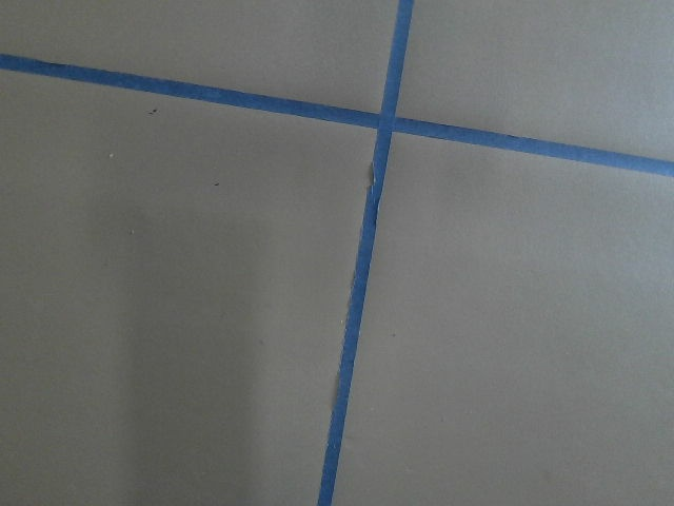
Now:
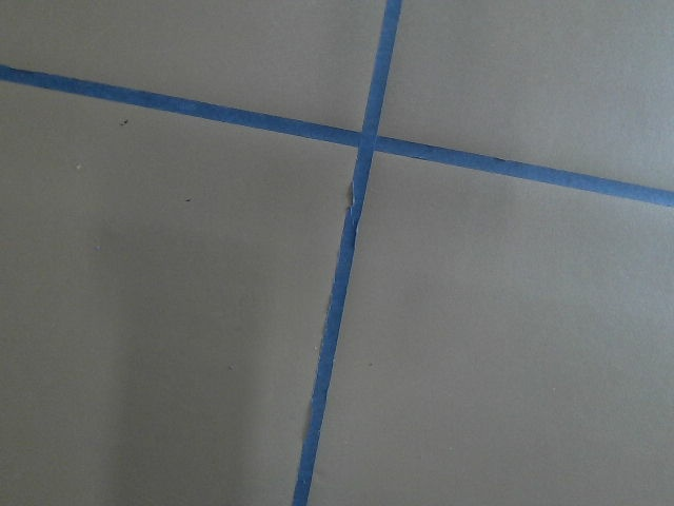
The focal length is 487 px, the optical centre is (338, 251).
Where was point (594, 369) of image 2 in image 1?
[605, 333]
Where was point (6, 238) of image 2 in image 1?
[44, 226]
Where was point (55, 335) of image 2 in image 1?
[95, 317]
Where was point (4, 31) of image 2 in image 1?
[33, 25]
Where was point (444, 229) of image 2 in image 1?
[461, 205]
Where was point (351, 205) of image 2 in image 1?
[372, 184]
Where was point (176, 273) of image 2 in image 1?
[207, 254]
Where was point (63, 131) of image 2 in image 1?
[94, 121]
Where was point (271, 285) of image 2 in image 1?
[297, 263]
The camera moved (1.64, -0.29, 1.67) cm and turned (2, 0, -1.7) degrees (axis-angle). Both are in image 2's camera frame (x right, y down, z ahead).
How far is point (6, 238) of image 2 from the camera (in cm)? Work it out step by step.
Match in image 1: (44, 226)
Lens distortion: small
With the camera's turn undone = (44, 226) rotated by (-2, 0, 1.7) degrees = (45, 234)
Parallax in x = 45 - 6 = 39 px
Pixels from centre = 45 - 338 = -293 px
Depth = (focal length * move right - pixels from centre * move ahead) / parallax = (487 * 1.64 - (-293) * 1.67) / 39 = (798.68 - (-489.31)) / 39 = 1287.99 / 39 = 33.0 cm
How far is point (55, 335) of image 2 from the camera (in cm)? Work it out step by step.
Match in image 1: (95, 317)
Lens distortion: small
With the camera's turn undone = (95, 317) rotated by (-2, 0, 1.7) degrees = (92, 327)
Parallax in x = 92 - 55 = 37 px
Pixels from centre = 92 - 338 = -246 px
Depth = (focal length * move right - pixels from centre * move ahead) / parallax = (487 * 1.64 - (-246) * 1.67) / 37 = (798.68 - (-410.82)) / 37 = 1209.5 / 37 = 32.7 cm
